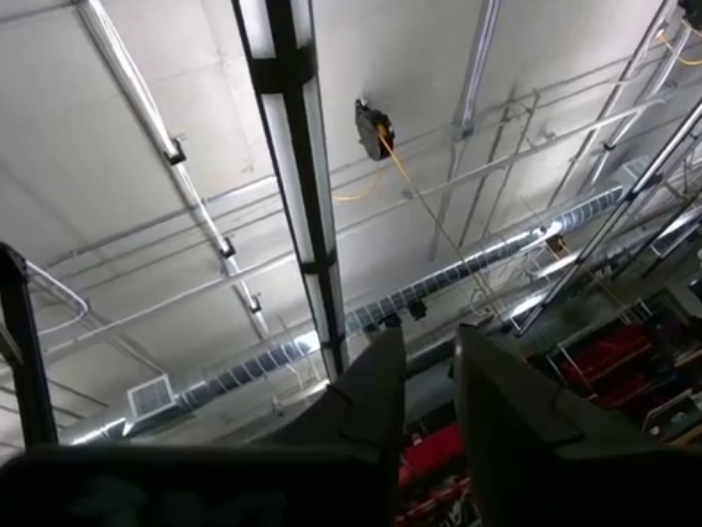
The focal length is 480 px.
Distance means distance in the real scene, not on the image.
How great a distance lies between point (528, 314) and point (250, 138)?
3.826m

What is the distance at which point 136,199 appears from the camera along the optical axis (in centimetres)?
247.9

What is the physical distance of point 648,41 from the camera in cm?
303.9

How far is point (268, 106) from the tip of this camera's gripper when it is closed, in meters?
1.505

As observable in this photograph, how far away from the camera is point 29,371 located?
83.9 centimetres

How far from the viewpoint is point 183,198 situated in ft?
8.513

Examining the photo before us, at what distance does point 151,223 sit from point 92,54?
971 mm

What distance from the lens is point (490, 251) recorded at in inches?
171.93

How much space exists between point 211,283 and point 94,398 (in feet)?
4.936

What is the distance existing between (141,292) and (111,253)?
1.398ft

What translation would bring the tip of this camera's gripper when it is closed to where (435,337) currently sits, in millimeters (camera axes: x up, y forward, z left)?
(-774, 4943, -890)

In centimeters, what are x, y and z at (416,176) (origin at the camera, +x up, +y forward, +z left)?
(59.9, 325.5, -45.2)

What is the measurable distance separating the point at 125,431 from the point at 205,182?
93.82 inches

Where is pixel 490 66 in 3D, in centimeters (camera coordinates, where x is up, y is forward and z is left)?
(113.6, 269.2, -80.8)

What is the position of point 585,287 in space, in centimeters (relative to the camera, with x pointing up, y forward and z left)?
(-27.3, 520.7, -265.8)

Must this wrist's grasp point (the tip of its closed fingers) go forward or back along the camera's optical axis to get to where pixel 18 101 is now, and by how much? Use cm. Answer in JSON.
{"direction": "forward", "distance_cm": 177.1}

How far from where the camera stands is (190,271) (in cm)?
310.7

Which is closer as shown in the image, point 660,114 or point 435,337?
point 660,114

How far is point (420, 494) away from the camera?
2.142 m

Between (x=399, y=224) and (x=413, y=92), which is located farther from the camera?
(x=399, y=224)

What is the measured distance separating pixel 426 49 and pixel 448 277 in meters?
2.381

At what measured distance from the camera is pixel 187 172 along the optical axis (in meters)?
2.460

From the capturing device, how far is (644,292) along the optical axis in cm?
499.3

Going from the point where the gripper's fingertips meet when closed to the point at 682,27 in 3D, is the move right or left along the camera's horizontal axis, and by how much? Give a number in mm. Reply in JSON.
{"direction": "right", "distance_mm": 2237}

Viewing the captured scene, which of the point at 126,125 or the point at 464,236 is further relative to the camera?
the point at 464,236

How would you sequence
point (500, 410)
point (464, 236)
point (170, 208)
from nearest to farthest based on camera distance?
point (500, 410) → point (170, 208) → point (464, 236)

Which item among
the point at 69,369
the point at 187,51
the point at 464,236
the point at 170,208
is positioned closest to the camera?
the point at 187,51
